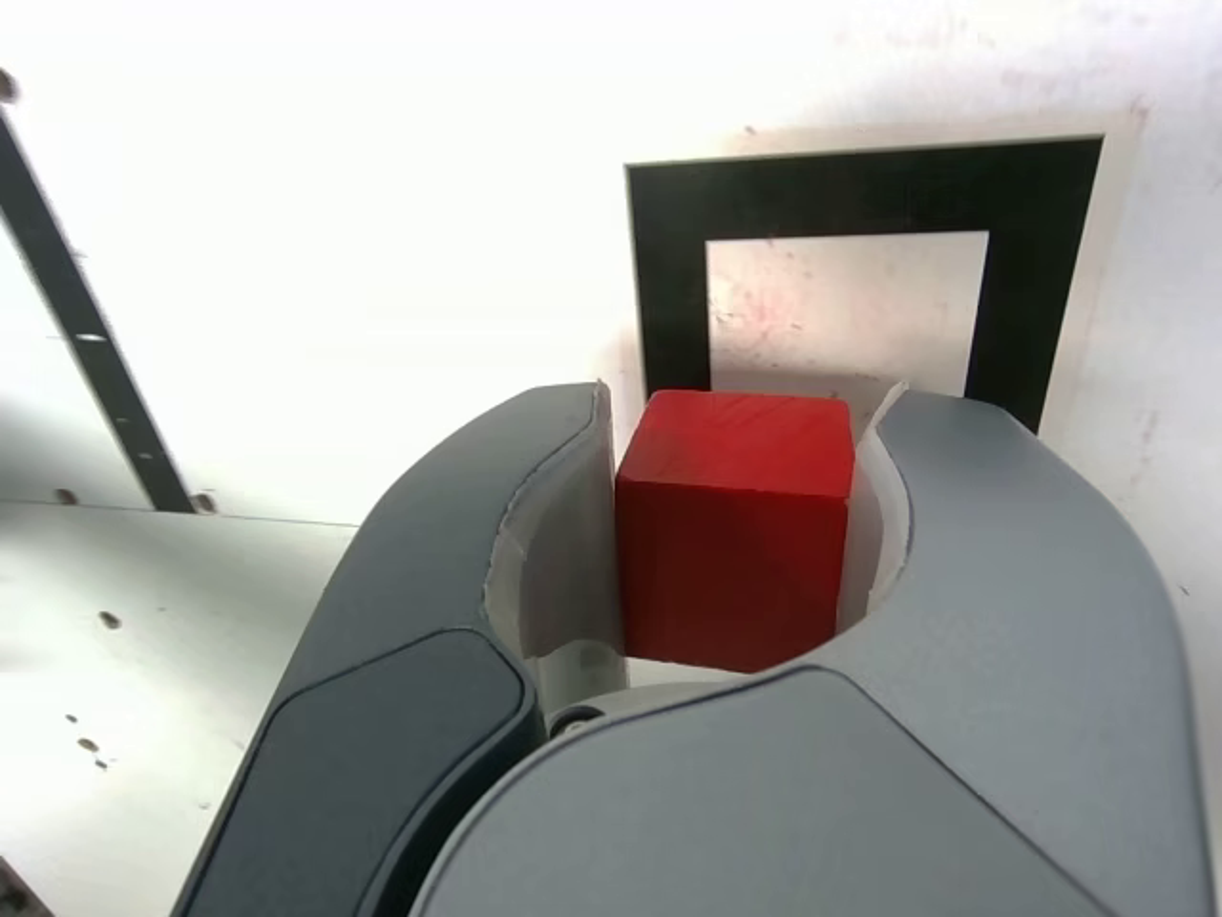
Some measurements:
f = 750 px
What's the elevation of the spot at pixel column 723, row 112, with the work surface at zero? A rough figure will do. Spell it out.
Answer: Zero centimetres
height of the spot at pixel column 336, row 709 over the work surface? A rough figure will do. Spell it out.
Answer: Fourteen centimetres
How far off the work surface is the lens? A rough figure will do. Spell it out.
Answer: Eighteen centimetres
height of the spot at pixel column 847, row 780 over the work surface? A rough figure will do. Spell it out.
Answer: Fourteen centimetres
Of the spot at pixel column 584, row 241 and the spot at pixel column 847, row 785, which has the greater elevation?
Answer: The spot at pixel column 847, row 785
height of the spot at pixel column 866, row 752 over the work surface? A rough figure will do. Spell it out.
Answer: Fourteen centimetres
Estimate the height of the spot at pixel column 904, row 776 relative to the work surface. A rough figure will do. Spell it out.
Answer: Fourteen centimetres
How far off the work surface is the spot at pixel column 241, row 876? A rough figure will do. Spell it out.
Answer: Fifteen centimetres
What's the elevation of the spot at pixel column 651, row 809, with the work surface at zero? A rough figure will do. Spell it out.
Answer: Fourteen centimetres
